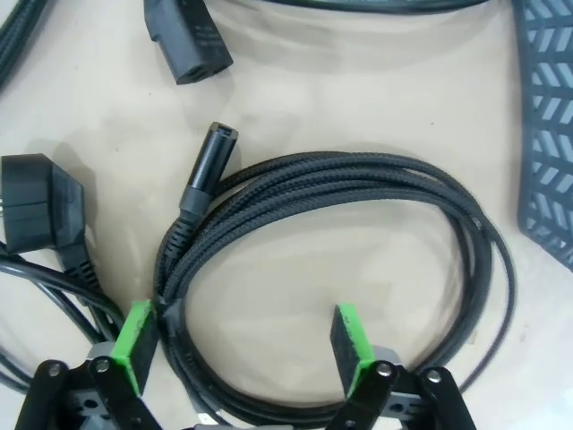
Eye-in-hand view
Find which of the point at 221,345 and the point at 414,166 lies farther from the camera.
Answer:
point at 221,345
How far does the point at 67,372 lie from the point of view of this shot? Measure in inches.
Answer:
3.1
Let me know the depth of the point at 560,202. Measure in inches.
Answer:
4.5
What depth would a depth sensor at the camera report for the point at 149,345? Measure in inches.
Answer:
4.5
